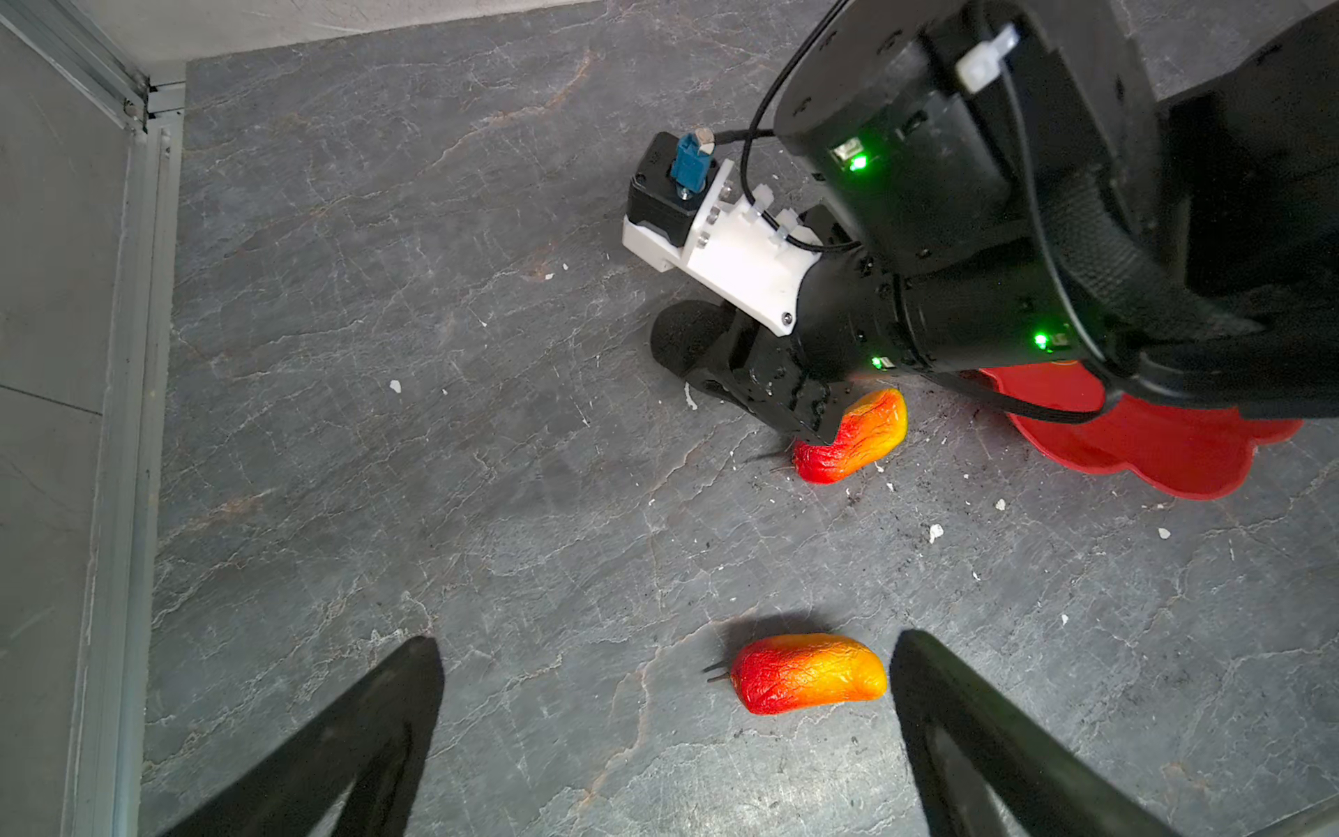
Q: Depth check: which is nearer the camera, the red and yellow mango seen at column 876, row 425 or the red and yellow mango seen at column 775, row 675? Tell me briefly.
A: The red and yellow mango seen at column 775, row 675 is nearer.
